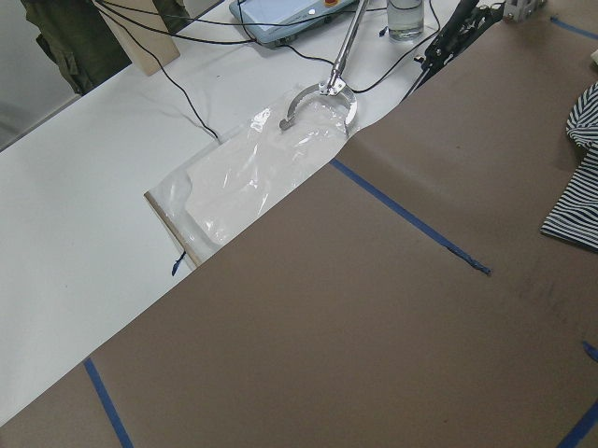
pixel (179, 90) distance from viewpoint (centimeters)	95.1
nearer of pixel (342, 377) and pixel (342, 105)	pixel (342, 377)
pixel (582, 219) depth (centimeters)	47.4
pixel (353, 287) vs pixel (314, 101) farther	pixel (314, 101)
